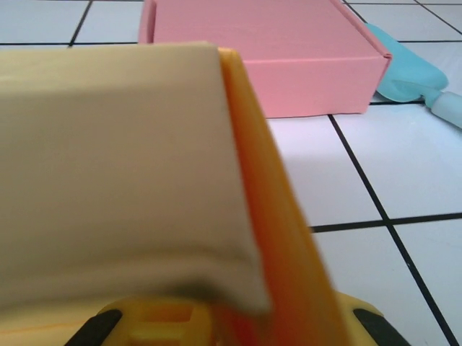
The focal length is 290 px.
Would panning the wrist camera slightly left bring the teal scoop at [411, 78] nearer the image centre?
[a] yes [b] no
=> b
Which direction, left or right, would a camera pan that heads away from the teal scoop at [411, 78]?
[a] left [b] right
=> a
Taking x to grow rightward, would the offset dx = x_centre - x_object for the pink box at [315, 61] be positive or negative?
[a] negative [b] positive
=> a
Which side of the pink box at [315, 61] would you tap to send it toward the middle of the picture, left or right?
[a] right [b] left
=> a
